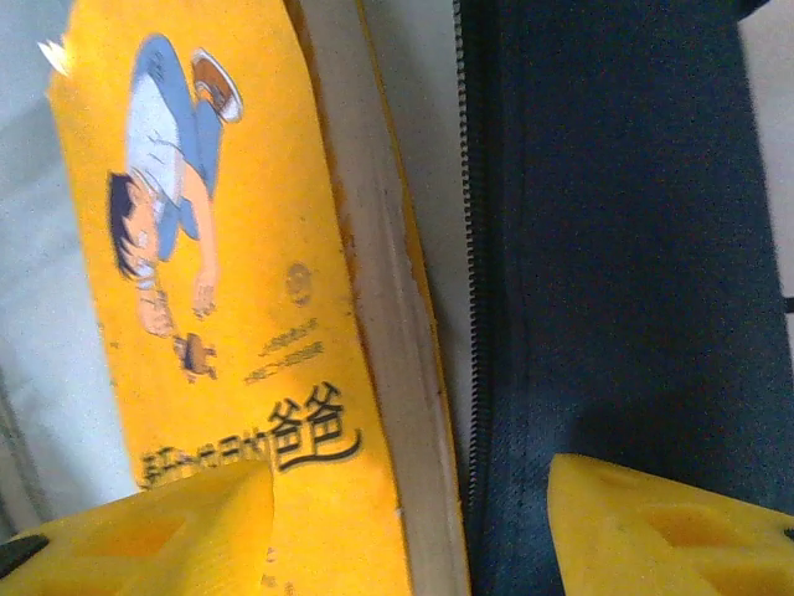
<question>So in this frame, is the gripper off to the left or the right of the backpack seen at column 620, row 248?</question>
<answer>Left</answer>
<question>The book seen at column 223, row 311 is staying where it is; to get the backpack seen at column 620, row 248 there, must it go farther from the camera or closer to it?</question>
<answer>Farther</answer>
<question>To back the gripper away from the book seen at column 223, row 311 along the image's horizontal axis, should it move left or right?</question>
<answer>Right</answer>
<question>In this image, which way should the gripper move vertically to get farther from the backpack seen at column 620, row 248? Answer up or down.</question>
<answer>Down</answer>
